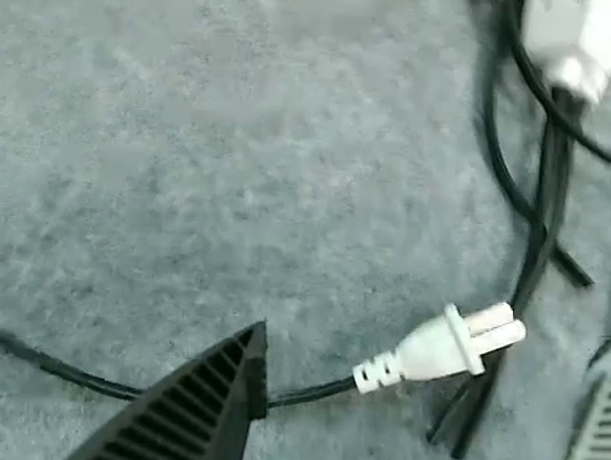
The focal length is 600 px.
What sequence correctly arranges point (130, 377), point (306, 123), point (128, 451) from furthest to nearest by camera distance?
1. point (306, 123)
2. point (130, 377)
3. point (128, 451)

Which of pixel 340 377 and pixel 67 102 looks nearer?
pixel 340 377

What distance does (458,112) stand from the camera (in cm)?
21.9

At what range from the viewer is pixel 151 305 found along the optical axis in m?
0.201

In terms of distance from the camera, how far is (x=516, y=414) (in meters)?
0.193

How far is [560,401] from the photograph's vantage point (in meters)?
0.195

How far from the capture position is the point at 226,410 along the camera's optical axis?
102 mm

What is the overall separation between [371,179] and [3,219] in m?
0.128

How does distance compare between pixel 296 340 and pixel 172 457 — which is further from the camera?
pixel 296 340

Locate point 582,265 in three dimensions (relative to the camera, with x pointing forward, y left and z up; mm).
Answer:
(205, -93, -12)

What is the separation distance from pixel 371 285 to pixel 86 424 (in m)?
0.103

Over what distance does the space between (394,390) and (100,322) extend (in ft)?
0.326

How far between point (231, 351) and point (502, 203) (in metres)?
0.127

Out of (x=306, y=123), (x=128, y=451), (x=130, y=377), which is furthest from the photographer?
(x=306, y=123)

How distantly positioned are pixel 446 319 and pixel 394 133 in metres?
0.069

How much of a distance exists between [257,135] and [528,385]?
124 mm

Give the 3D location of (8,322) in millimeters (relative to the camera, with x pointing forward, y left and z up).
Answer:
(200, 99, -31)

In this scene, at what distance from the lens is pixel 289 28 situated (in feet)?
0.744

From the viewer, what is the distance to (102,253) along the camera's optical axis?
8.11 inches

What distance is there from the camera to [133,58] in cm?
22.4

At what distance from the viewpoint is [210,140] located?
0.216 metres

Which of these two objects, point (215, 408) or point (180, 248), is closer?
point (215, 408)

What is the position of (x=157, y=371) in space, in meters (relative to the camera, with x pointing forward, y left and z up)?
(0.196, 0.048, -0.046)
